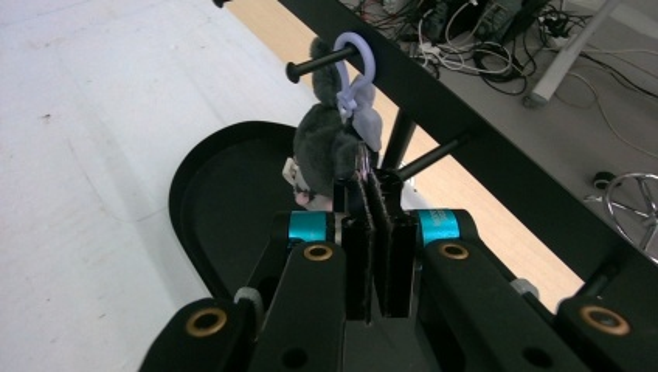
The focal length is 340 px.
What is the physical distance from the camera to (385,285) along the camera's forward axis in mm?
83

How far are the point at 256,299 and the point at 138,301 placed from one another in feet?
0.818

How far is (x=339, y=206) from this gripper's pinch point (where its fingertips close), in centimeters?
0.7

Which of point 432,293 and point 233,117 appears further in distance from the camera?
point 233,117

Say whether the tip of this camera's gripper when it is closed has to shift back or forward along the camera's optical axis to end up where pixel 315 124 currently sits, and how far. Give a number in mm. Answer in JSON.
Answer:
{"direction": "forward", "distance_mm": 95}

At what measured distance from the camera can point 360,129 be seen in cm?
19.2

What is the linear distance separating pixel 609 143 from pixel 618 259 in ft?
5.156

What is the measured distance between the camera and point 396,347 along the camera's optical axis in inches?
10.35

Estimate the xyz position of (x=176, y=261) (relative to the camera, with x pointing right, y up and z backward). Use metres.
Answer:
(-0.129, -0.064, -0.282)

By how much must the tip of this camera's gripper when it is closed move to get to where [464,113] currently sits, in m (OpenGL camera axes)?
(0.044, 0.035, -0.020)

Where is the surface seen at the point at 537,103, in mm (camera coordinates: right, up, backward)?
(846, 335, -1362)

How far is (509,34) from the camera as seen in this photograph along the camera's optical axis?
4.880 feet

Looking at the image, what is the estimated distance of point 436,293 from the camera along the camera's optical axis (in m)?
0.064

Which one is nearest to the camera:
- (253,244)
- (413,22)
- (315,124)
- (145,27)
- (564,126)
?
(315,124)

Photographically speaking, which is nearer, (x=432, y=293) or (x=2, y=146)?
(x=432, y=293)

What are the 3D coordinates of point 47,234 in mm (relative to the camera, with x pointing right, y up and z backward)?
(-239, -42, -283)

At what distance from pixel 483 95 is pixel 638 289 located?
4.738 ft

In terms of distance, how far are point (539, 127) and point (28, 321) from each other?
1.543 metres

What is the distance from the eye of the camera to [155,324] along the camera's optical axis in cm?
25.7

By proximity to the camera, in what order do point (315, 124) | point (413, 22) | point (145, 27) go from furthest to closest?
1. point (413, 22)
2. point (145, 27)
3. point (315, 124)

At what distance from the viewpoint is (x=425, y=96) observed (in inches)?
5.66

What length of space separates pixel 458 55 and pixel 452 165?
1.304 meters

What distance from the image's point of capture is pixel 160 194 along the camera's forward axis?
311 millimetres

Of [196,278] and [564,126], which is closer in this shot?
[196,278]

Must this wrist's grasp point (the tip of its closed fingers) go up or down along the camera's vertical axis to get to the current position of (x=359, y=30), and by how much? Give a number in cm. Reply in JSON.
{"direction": "up", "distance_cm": 7.9}

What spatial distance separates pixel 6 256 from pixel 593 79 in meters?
1.964

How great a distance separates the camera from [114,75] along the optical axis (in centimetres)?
38.0
